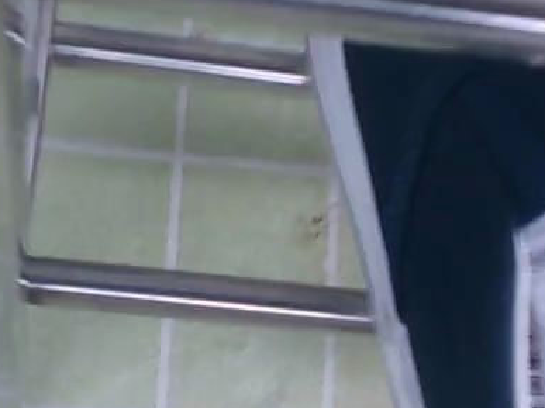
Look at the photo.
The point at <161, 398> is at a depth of 13.9 inches.
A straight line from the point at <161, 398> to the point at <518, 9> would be 8.1 inches long.
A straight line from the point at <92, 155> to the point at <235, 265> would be 2.1 inches long.
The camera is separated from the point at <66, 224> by 14.3 inches.
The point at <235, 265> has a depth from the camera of 14.5 inches.
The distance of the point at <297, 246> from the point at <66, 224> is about 2.7 inches.
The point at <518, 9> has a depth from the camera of 6.8 inches.
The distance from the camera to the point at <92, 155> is 14.6 inches.
